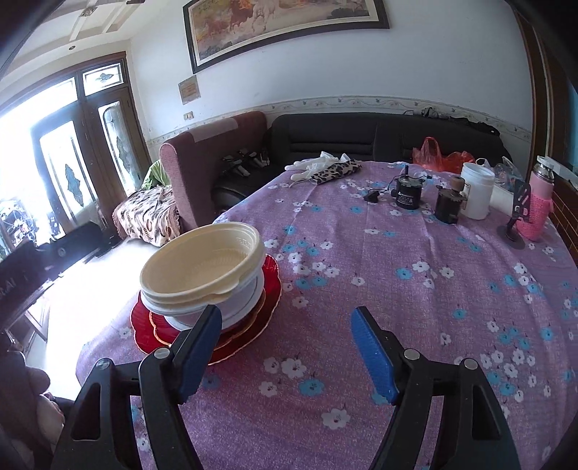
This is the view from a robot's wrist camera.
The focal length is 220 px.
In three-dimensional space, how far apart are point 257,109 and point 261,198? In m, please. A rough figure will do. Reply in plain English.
The segment joining point 257,109 and point 261,198 has a length of 1.70 m.
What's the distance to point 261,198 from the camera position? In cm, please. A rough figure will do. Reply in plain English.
Seen from the camera, point 261,198 lies at a depth of 53 cm.
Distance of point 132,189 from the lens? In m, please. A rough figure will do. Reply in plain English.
Along the camera's viewing axis, point 132,189 is 2.59 m out.
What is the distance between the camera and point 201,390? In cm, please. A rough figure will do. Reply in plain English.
From the viewpoint of this photo, point 201,390 is 19 cm away.
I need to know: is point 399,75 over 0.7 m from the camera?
yes
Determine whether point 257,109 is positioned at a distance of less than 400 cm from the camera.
yes
